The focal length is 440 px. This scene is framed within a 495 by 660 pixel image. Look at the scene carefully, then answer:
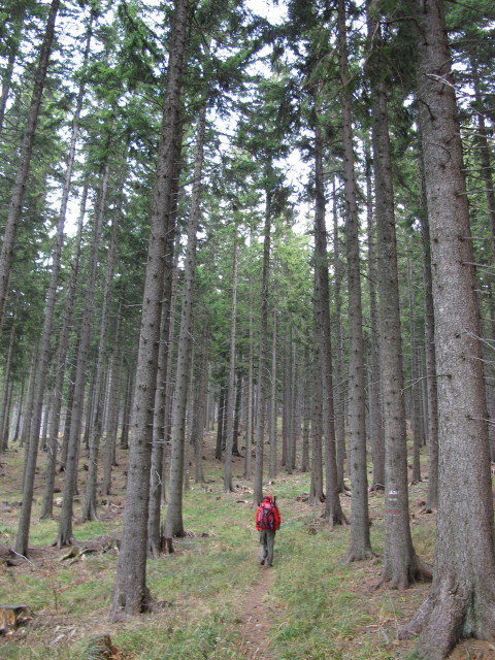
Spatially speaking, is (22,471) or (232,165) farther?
(22,471)

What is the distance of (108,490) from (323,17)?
22908 millimetres

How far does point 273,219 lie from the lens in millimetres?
17906

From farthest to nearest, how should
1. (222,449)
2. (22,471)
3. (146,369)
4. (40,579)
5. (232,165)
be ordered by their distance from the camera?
(222,449) → (22,471) → (232,165) → (40,579) → (146,369)

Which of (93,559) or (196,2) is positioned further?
(93,559)

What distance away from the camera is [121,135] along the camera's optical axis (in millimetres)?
10750

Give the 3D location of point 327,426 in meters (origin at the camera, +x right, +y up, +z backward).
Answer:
(2.59, -3.12, -14.25)

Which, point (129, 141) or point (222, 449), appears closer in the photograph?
point (129, 141)

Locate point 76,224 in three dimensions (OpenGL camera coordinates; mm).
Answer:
(-6873, 4256, -17719)

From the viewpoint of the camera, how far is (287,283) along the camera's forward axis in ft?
79.9

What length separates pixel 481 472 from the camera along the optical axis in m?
5.04

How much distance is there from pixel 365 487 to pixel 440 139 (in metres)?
7.43

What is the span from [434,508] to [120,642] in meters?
11.1

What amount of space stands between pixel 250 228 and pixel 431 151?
58.4 ft

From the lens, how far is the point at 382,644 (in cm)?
505

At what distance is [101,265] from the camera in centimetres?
2552

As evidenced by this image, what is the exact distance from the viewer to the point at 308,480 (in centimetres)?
2903

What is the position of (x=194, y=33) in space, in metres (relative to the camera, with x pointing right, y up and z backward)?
(-1.35, 7.54, -11.20)

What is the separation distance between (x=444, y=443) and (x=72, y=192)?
1593cm

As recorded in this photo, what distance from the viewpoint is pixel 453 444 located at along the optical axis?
17.0 ft

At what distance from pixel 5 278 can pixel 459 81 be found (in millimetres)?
9760

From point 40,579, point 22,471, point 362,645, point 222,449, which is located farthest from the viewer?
point 222,449

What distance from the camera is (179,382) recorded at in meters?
14.1
